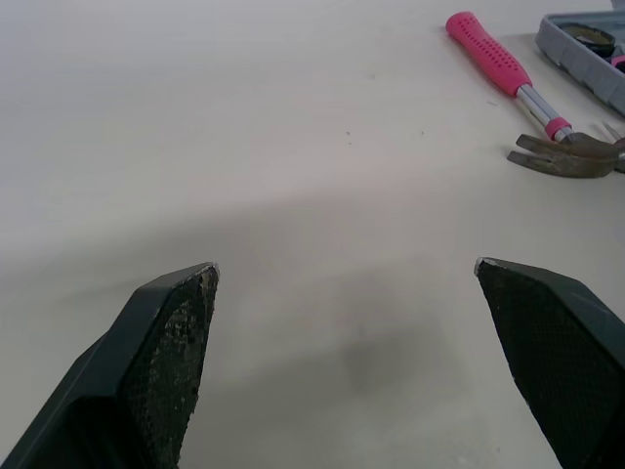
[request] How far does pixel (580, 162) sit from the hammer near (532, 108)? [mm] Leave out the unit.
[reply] 48
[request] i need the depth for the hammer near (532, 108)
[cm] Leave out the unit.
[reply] 22.6
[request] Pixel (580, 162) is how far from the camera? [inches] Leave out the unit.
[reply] 7.8
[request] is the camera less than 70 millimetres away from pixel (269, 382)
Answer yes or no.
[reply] No
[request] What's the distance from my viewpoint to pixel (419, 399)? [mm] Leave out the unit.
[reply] 119
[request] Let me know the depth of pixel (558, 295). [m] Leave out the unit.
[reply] 0.072
